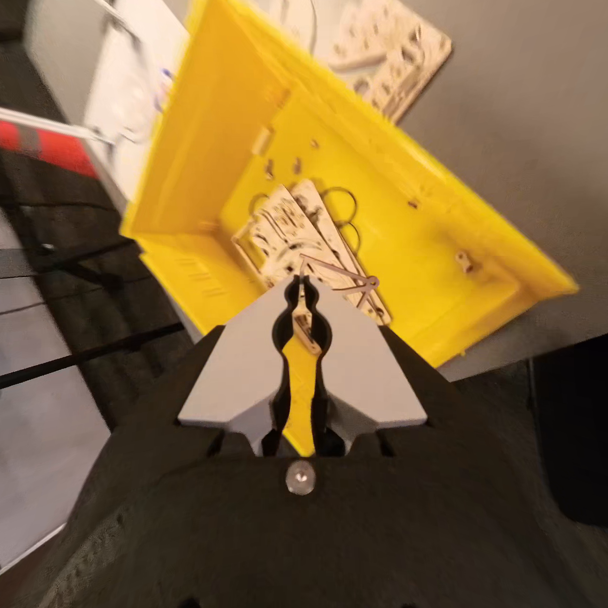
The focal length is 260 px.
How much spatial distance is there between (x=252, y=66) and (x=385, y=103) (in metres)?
0.118

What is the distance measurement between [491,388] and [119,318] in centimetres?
211.2

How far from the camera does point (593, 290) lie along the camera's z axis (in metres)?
0.190

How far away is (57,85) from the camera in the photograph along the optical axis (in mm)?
417

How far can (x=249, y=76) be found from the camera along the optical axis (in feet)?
0.729

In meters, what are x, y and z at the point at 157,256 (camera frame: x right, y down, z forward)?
(-0.151, -0.049, 0.262)

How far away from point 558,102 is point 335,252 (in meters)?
0.189

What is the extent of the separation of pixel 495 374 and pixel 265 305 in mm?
1101

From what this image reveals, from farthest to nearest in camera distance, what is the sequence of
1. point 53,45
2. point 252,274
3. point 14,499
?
point 14,499
point 53,45
point 252,274

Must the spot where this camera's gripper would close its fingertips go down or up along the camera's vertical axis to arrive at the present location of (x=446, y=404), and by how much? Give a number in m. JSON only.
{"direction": "down", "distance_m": 0.042}

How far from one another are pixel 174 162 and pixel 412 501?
0.288 m

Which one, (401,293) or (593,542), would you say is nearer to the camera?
(401,293)

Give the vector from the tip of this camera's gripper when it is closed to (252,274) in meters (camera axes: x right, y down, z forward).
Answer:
(-0.066, -0.023, 0.172)

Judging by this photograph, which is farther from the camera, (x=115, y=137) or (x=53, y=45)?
(x=53, y=45)

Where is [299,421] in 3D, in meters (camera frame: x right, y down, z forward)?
(-0.004, 0.106, 0.230)

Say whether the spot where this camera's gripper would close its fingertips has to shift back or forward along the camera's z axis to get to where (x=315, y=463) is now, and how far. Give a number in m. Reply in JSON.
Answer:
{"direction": "back", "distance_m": 0.100}

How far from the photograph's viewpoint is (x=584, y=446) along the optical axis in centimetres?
28.7

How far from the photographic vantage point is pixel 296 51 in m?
0.150

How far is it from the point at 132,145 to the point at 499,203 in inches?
17.92

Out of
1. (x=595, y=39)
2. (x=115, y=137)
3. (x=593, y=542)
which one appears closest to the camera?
(x=595, y=39)

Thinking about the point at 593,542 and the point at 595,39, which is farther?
the point at 593,542

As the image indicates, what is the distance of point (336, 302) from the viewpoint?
110 millimetres

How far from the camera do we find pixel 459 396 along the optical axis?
0.071 m

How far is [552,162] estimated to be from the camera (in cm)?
18.6

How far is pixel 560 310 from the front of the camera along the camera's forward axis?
0.201 metres

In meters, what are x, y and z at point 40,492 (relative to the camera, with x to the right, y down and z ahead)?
(-1.692, 1.209, 1.636)

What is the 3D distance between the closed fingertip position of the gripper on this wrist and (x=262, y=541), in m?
0.123
